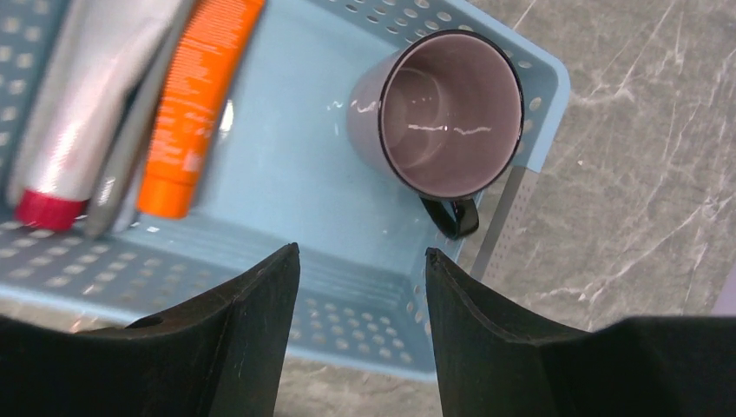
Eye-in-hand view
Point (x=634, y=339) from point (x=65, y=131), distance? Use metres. ~0.260 metres
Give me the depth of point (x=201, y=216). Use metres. ~0.256 metres
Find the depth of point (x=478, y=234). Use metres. ~0.262 metres
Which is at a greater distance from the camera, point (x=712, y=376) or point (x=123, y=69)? point (x=123, y=69)
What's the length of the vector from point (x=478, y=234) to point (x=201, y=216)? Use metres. ~0.191 metres
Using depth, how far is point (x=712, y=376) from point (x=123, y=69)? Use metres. ~0.263 metres
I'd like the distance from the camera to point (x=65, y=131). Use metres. ~0.202 metres
